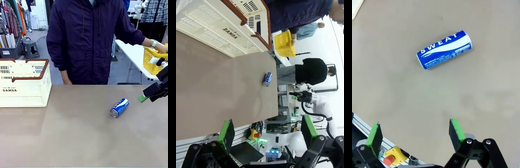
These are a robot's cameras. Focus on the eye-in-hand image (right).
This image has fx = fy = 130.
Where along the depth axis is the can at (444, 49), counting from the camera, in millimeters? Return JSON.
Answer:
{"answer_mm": 284}
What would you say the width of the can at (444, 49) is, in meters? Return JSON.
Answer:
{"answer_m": 0.050}
